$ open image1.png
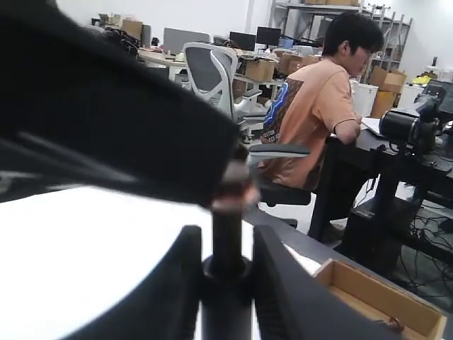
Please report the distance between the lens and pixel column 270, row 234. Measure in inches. 4.2 inches
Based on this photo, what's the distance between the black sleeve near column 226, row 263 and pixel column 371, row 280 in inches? 18.0 inches
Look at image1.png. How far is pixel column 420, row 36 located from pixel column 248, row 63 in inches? 131.8 inches
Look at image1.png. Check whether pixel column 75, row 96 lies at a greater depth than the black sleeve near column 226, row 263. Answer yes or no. No
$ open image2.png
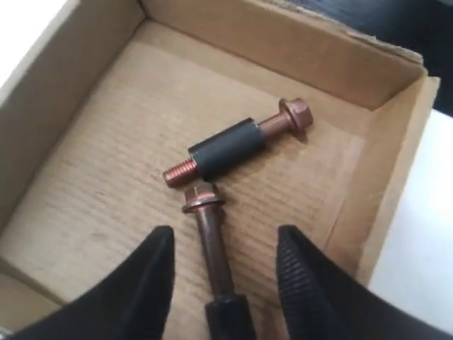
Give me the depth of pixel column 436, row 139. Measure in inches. 6.8 inches
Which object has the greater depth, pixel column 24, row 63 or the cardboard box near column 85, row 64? The cardboard box near column 85, row 64
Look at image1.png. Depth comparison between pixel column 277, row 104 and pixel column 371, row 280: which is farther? Pixel column 277, row 104
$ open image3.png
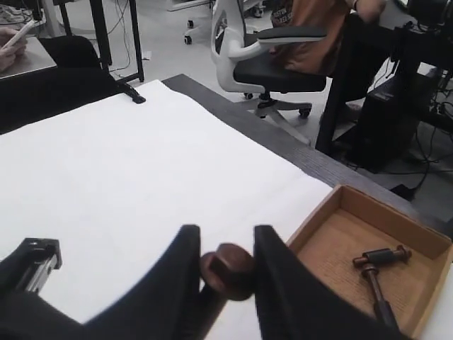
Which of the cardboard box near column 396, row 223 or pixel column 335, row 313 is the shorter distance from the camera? Pixel column 335, row 313
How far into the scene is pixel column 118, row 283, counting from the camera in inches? 15.9 inches
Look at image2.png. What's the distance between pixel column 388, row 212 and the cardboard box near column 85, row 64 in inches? 6.0 inches
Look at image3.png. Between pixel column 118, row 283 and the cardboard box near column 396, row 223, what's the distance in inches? 14.2 inches
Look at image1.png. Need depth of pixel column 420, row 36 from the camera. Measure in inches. 209.2 inches
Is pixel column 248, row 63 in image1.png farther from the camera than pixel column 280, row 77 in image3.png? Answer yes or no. Yes
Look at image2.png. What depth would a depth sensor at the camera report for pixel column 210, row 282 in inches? 5.6 inches
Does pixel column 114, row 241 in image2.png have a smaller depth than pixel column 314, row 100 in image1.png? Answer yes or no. Yes
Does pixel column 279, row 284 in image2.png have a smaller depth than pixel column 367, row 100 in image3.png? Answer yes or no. Yes
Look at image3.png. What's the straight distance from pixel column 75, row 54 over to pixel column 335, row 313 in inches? 57.5 inches
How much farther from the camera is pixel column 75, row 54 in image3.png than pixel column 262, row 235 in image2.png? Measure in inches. 46.2 inches
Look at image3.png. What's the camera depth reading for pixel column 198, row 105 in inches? 28.4 inches
